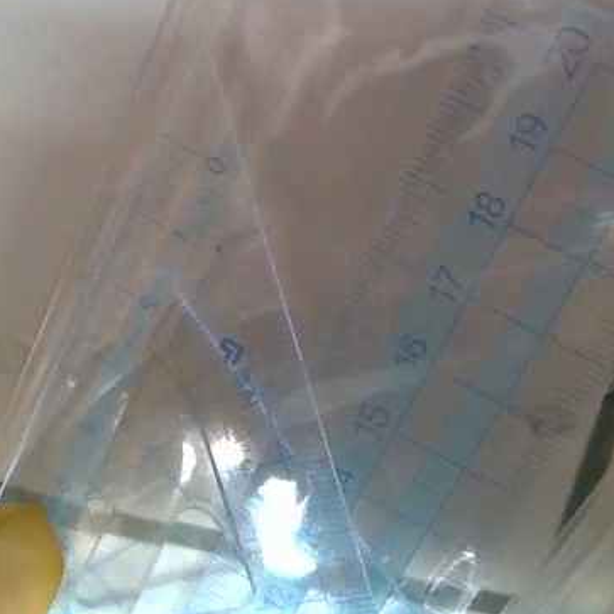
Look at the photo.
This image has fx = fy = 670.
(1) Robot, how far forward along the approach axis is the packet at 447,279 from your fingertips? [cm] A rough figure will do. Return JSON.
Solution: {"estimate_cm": 1}
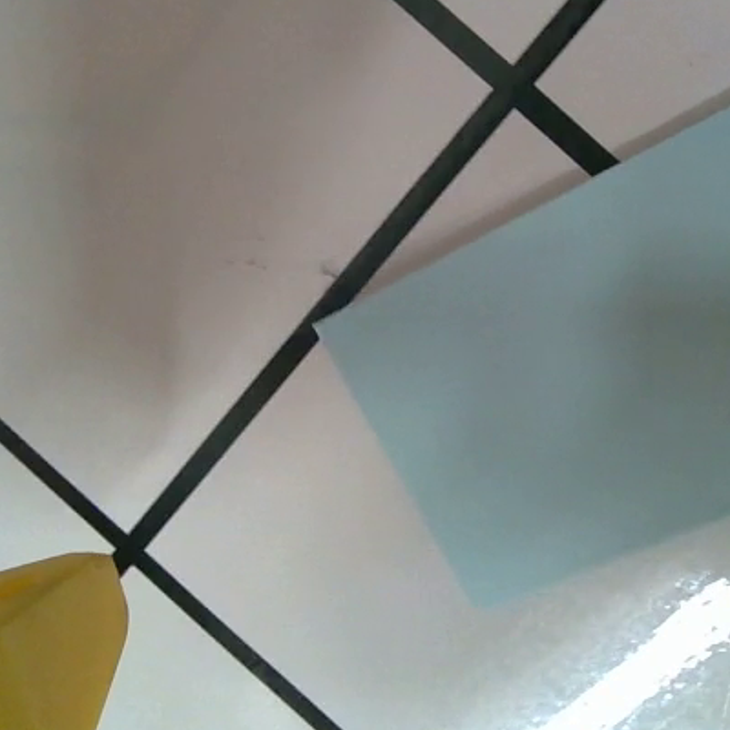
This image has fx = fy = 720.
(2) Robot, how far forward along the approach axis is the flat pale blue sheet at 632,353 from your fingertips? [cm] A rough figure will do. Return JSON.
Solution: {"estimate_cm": 2}
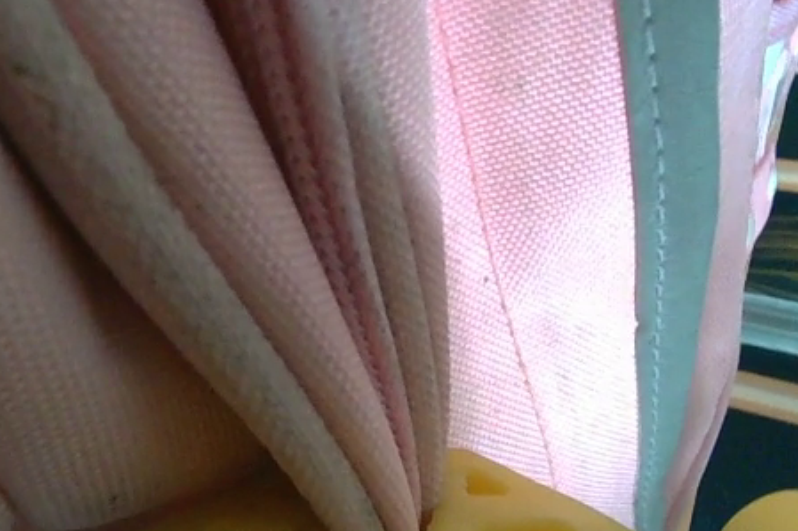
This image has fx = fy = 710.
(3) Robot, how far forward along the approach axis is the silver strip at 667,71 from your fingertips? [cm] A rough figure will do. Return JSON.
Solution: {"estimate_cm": 2}
